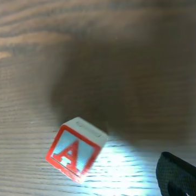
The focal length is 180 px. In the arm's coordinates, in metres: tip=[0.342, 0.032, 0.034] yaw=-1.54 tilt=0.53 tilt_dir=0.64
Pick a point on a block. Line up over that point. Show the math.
Block: pixel (75, 155)
Where the gripper would land: (80, 152)
Gap right in the picture ≈ -0.003 m
Gap up in the picture ≈ -0.003 m
Picture right, in the arm's axes = (cos(yaw), sin(yaw)) = (cos(-1.54), sin(-1.54)) = (0.031, -1.000)
Picture up, in the arm's axes = (-sin(yaw), cos(yaw)) = (1.000, 0.031)
Move = gap right × picture right + gap up × picture up = -0.003 × (0.031, -1.000) + (-0.003) × (1.000, 0.031) = (-0.003, 0.003) m
Target = tip + move = (0.342, 0.032) + (-0.003, 0.003) = (0.339, 0.035) m
Length of the move = √((-0.003)² + 0.003²) = 0.004 m
Already lined up (within 0.02 m)? 0.004 < 0.02, so yes
